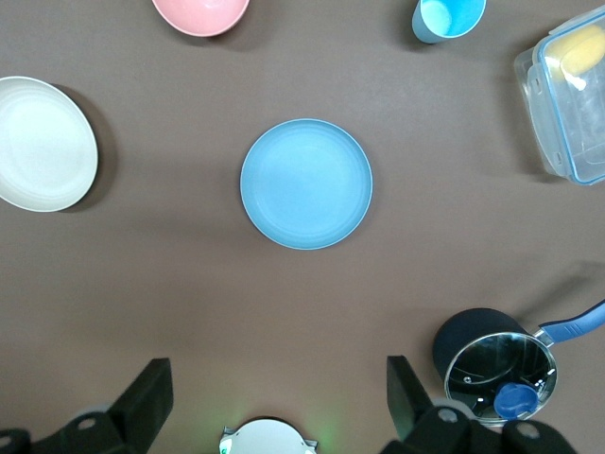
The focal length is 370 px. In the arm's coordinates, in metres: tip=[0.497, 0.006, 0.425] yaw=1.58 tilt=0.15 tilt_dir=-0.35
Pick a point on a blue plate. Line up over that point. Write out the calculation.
Blue plate: at (306, 183)
Spot straight below the gripper: (309, 196)
Offset right in the image ≈ -0.004 m
Offset up in the image ≈ 0.021 m
Image right, in the arm's axes = (cos(yaw), sin(yaw)) = (cos(1.58), sin(1.58)) = (-0.009, 1.000)
Image up, in the arm's axes = (-sin(yaw), cos(yaw)) = (-1.000, -0.009)
Move = offset right * image right + offset up * image up = -0.004 * (-0.009, 1.000) + 0.021 * (-1.000, -0.009) = (-0.021, -0.004) m
Target = tip + move = (0.497, 0.006) + (-0.021, -0.004) = (0.476, 0.002) m
Length of the move = sqrt((-0.021)^2 + (-0.004)^2) = 0.021 m
Lined up already (within 0.02 m)? 0.021 >= 0.02, so no
